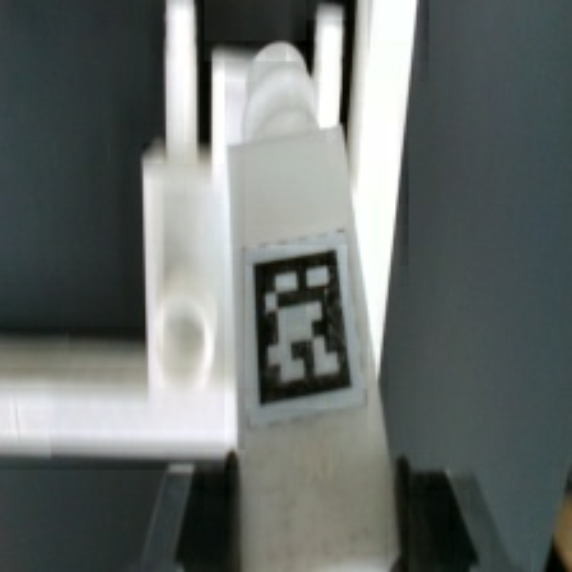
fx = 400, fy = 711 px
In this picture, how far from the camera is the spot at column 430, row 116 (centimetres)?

Around 22.0 centimetres.

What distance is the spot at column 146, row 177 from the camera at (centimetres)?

19.2 centimetres from the camera.

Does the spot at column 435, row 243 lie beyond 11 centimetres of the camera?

Yes.

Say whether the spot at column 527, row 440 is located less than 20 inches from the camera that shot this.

Yes.

